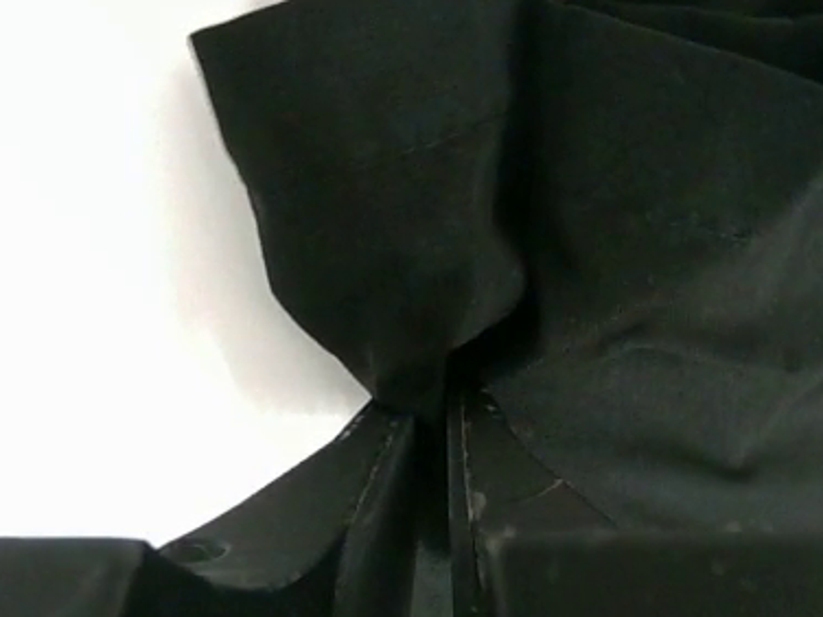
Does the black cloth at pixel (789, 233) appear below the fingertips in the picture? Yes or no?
No.

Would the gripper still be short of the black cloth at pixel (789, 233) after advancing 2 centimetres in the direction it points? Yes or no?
yes

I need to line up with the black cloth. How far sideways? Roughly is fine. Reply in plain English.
About 7 centimetres right.

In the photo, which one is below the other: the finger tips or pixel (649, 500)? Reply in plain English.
Pixel (649, 500) appears below the finger tips in the photo.

